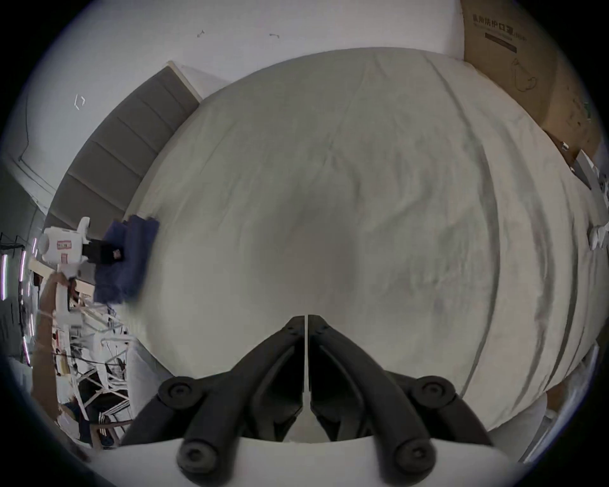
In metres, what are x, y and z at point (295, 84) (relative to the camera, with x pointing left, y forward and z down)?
(0.025, 0.363, -0.432)

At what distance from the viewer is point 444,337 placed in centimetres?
11.0

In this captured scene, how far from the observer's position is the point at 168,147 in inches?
21.20

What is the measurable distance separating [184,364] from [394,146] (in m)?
0.41

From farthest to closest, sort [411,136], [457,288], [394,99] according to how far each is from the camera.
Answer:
[394,99] > [411,136] > [457,288]

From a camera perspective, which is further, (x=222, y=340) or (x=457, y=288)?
(x=222, y=340)

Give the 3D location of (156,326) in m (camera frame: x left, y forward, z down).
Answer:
(0.250, 0.214, 0.139)

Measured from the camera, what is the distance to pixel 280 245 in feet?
0.63

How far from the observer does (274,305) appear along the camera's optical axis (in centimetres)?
17.1

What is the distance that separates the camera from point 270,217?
209 millimetres

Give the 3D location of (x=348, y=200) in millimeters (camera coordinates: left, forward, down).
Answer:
(-47, 186, -46)

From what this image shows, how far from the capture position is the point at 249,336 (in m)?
0.17

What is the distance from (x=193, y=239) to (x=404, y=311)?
288 millimetres

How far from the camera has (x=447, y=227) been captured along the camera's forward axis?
0.14 metres

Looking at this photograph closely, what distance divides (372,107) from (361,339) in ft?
1.11

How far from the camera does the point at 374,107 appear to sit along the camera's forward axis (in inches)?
9.29

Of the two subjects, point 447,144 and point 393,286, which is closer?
point 393,286

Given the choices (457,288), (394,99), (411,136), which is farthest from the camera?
(394,99)

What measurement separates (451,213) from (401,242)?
69mm

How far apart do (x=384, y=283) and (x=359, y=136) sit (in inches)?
7.81

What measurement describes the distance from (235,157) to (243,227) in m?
0.16

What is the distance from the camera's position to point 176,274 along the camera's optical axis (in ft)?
0.76
